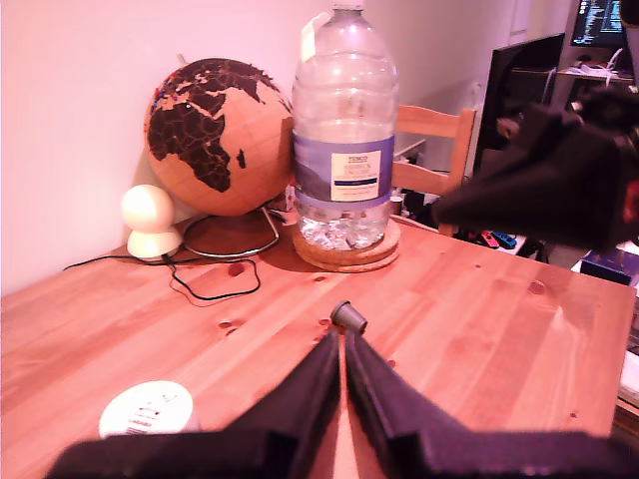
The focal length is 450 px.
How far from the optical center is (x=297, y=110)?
630 mm

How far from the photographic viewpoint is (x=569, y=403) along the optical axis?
1.553 ft

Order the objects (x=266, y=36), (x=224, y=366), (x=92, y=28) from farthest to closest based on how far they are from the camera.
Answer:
(x=266, y=36) > (x=92, y=28) > (x=224, y=366)

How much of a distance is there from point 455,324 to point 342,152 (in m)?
0.273

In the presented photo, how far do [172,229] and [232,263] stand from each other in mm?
114

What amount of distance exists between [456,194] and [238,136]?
0.455 m

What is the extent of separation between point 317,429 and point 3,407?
1.682 feet

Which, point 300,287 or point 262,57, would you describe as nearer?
point 300,287

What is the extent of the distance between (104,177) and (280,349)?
1.308ft

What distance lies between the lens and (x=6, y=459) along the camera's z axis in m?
0.410

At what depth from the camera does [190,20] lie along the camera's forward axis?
2.348ft

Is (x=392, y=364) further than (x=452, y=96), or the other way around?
(x=452, y=96)

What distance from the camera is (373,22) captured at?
1.071 meters

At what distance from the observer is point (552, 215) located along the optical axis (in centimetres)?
23.6

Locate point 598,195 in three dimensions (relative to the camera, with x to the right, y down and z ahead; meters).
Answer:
(0.128, -0.026, 0.217)

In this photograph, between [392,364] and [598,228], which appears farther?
[392,364]

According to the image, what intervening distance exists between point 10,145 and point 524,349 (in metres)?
0.694

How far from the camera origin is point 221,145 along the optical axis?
624mm

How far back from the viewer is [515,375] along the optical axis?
1.671 ft

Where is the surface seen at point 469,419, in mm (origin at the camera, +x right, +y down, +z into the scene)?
(140, 172, 454)

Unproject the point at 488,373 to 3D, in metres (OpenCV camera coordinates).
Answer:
(0.178, 0.141, 0.511)

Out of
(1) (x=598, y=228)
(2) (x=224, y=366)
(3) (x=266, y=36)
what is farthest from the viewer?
(3) (x=266, y=36)

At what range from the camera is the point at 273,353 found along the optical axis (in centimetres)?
53.9
